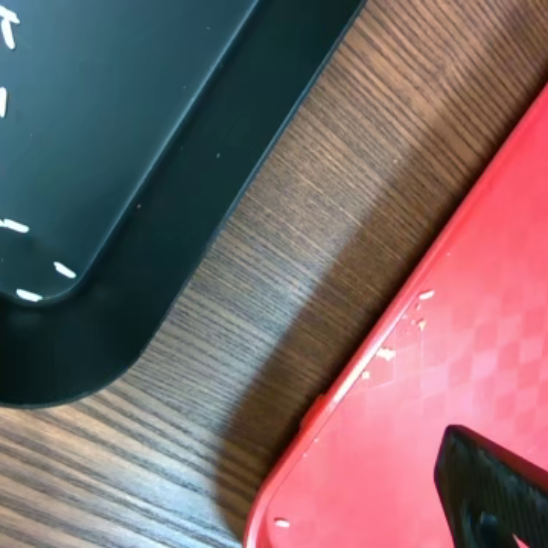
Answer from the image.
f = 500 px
required lateral move for the red tray located at 524,347: right
forward gap from fingertips along the tool axis to the red tray located at 524,347: 10 centimeters
